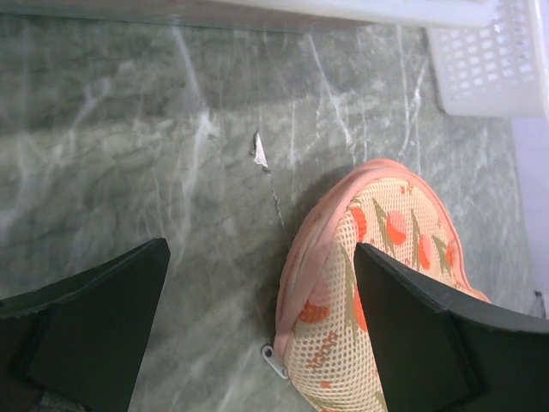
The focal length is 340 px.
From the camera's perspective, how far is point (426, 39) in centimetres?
37.1

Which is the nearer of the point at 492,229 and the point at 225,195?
the point at 225,195

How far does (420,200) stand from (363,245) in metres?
0.128

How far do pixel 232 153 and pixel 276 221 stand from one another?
2.02 inches

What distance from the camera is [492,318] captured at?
6.8cm

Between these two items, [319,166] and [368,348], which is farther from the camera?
[319,166]

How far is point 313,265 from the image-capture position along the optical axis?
15.9 centimetres

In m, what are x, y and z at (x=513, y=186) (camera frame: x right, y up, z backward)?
(0.426, 0.038, -0.588)

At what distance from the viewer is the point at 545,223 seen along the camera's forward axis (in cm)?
63.4

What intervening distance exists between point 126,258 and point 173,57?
109 mm

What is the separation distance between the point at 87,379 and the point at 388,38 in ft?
1.133

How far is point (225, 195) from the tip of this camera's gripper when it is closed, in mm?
49

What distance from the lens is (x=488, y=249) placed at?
48.0 cm

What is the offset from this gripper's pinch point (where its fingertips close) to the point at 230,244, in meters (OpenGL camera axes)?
(-0.018, -0.002, -0.038)

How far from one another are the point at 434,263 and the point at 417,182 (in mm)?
68

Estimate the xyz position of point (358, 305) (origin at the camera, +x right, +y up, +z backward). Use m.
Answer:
(0.045, -0.052, -0.178)

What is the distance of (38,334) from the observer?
6.9cm

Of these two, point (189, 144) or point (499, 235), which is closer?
point (189, 144)

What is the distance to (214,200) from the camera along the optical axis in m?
0.182

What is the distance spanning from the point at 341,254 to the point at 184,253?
0.260 feet

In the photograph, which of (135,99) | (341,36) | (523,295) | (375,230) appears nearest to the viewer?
(135,99)

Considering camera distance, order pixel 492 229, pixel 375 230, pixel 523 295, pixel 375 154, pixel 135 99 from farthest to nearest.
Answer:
pixel 523 295
pixel 492 229
pixel 375 154
pixel 375 230
pixel 135 99

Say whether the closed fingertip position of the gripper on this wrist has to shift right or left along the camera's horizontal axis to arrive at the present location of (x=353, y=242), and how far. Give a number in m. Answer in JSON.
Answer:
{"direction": "right", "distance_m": 0.048}

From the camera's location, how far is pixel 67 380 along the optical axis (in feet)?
0.259

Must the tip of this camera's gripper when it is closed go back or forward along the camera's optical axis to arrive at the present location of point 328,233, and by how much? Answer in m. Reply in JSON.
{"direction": "forward", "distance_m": 0.019}

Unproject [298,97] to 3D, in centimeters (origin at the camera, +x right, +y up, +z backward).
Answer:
(1.8, 7.6, -23.0)

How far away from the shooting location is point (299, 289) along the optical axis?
157 mm
